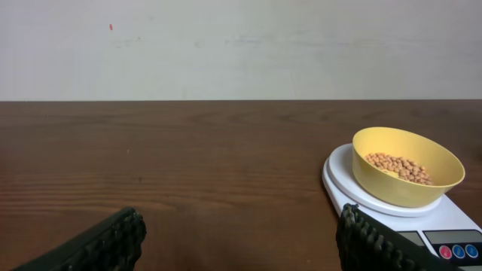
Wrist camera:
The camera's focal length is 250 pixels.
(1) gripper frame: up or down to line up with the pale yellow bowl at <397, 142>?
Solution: Move the gripper down.
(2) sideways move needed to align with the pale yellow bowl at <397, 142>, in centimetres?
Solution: Should be 21.6 cm to the right.
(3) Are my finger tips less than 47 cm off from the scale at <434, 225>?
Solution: yes
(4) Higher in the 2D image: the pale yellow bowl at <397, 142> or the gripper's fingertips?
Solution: The pale yellow bowl at <397, 142> is higher in the 2D image.
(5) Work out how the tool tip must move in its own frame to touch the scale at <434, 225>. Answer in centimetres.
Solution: You'd move 21.9 cm to the right, 14.1 cm down and 13.3 cm forward.
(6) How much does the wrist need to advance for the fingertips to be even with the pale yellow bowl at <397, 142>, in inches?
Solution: Roughly 9.1 in.
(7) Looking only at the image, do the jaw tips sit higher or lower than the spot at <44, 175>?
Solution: In the image, the jaw tips appear lower than the spot at <44, 175>.
